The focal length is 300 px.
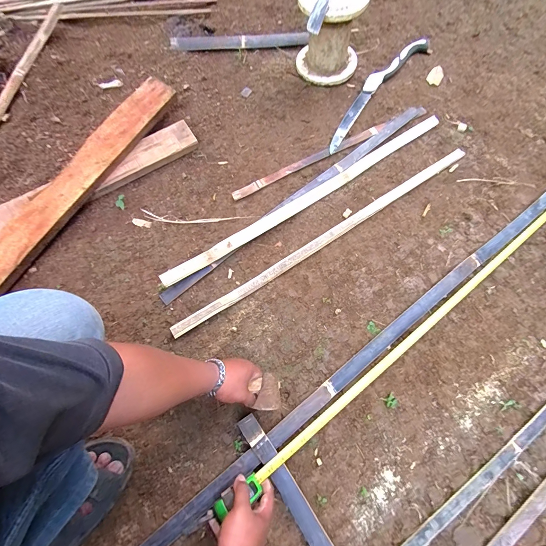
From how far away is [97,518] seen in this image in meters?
0.51

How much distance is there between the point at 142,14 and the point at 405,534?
163.8cm

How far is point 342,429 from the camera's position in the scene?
59.1 cm

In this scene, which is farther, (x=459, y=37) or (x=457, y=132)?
(x=459, y=37)

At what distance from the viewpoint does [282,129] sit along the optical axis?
91.6 cm

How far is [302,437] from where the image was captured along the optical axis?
56.2 centimetres

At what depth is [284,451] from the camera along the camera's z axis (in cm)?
55.2

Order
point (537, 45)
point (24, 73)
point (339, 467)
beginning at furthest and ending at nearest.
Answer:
point (537, 45) > point (24, 73) > point (339, 467)

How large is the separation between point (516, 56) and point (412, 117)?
52.1 cm

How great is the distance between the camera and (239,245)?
736 millimetres

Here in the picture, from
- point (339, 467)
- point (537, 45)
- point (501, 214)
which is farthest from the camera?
point (537, 45)

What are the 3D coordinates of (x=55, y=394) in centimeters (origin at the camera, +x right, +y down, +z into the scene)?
(-17.7, 9.9, 24.6)

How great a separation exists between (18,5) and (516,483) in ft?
6.13

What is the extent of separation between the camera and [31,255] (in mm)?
729

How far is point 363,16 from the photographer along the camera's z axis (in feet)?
3.72

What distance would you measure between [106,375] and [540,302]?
2.853ft

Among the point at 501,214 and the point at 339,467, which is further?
the point at 501,214

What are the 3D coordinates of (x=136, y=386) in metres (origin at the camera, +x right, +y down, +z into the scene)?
(-0.156, 0.130, 0.346)

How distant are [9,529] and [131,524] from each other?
308mm

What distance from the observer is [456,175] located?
0.83m

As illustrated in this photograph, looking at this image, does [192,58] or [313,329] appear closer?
[313,329]

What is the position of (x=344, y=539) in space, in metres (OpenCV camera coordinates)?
(0.125, 0.462, 0.524)

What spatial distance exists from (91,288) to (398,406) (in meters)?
0.73
